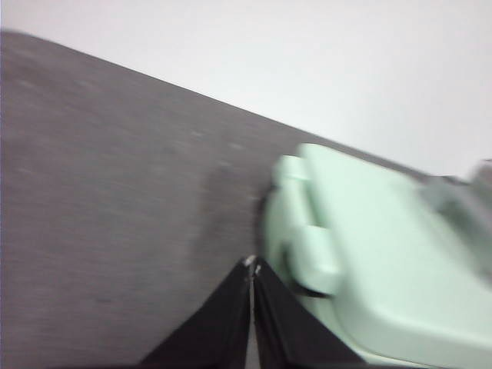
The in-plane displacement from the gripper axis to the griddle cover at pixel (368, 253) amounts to 8.4 cm to the right and 6.4 cm down.
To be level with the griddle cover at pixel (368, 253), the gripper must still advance 11.5 cm.
